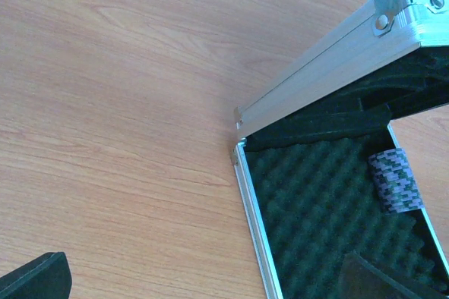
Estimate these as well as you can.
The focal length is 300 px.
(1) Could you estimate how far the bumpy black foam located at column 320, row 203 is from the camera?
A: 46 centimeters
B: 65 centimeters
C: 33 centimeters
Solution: C
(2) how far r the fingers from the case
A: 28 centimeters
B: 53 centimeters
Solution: A
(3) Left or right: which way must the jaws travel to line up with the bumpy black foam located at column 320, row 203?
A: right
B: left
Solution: A
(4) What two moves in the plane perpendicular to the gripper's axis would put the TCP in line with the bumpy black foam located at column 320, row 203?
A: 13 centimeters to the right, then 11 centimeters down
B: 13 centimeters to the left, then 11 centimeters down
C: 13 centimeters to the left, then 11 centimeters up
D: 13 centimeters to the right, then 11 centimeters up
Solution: A
